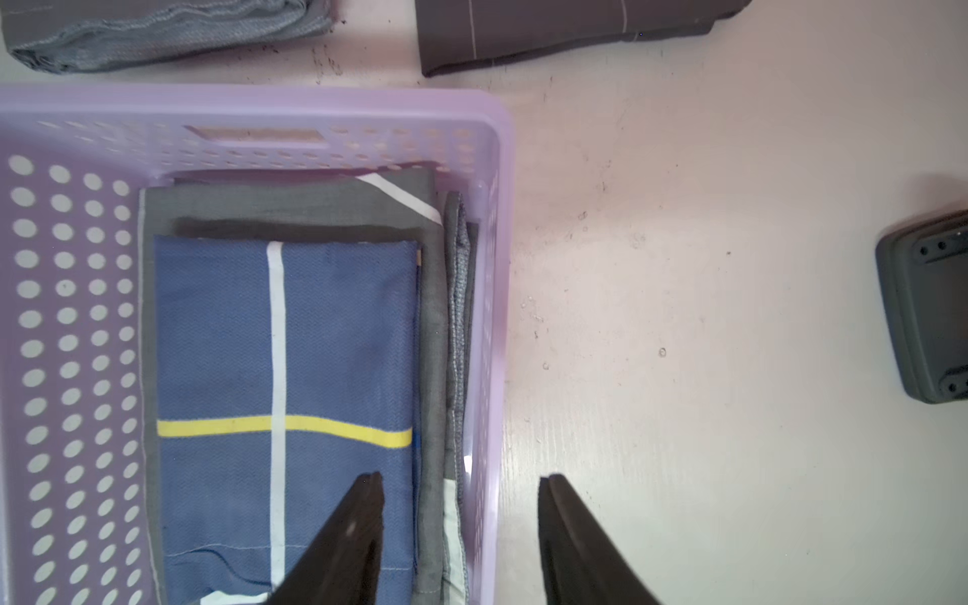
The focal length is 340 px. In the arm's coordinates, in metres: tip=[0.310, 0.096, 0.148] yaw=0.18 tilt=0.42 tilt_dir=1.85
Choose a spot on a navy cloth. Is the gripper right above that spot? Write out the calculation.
Navy cloth: pixel (351, 284)
Going straight down, the gripper lands at: (482, 371)
Error right in the picture ≈ -0.069 m
Error up in the picture ≈ 0.054 m
Picture right, in the arm's axes = (cos(yaw), sin(yaw)) = (cos(0.18), sin(0.18)) = (0.984, 0.179)
Picture up, in the arm's axes = (-sin(yaw), cos(yaw)) = (-0.179, 0.984)
Move = error right · picture right + error up · picture up = -0.069 · (0.984, 0.179) + 0.054 · (-0.179, 0.984) = (-0.078, 0.041) m
Target = tip + move = (0.310, 0.096) + (-0.078, 0.041) = (0.232, 0.137) m
Distance to move = √((-0.078)² + 0.041²) = 0.088 m
Lined up (within 0.02 m)? 0.088 ≥ 0.02, so no
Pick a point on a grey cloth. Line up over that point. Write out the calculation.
Grey cloth: pixel (146, 41)
Going straight down, the gripper lands at: (482, 371)
Error right in the picture ≈ -0.216 m
Error up in the picture ≈ 0.198 m
Picture right, in the arm's axes = (cos(yaw), sin(yaw)) = (cos(0.18), sin(0.18)) = (0.984, 0.179)
Picture up, in the arm's axes = (-sin(yaw), cos(yaw)) = (-0.179, 0.984)
Move = error right · picture right + error up · picture up = -0.216 · (0.984, 0.179) + 0.198 · (-0.179, 0.984) = (-0.248, 0.156) m
Target = tip + move = (0.310, 0.096) + (-0.248, 0.156) = (0.062, 0.252) m
Distance to move = √((-0.248)² + 0.156²) = 0.293 m
Lined up already (within 0.02 m)? 0.293 ≥ 0.02, so no
